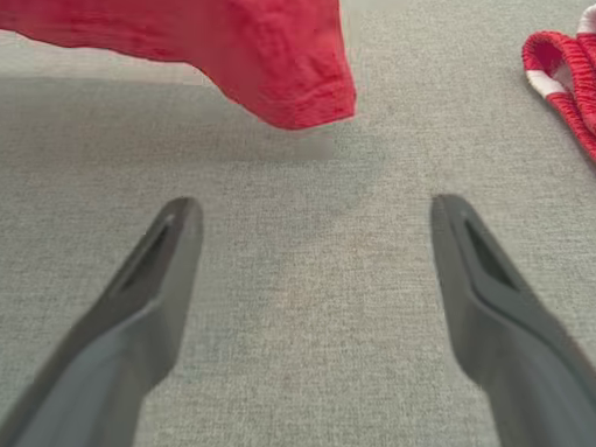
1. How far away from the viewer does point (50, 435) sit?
6.5 centimetres
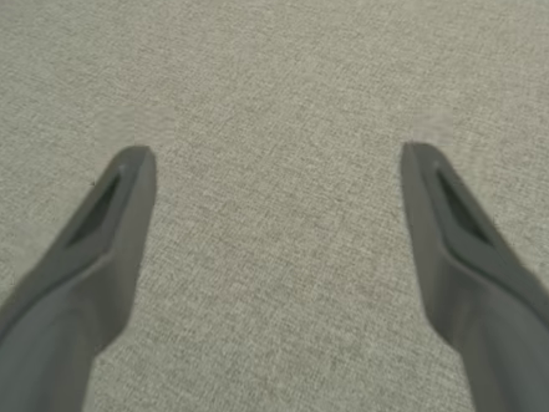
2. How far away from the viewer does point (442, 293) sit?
8.7 centimetres
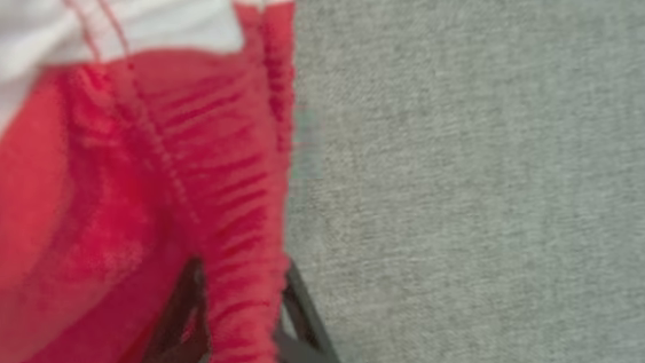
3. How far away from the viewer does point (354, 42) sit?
13.9 centimetres
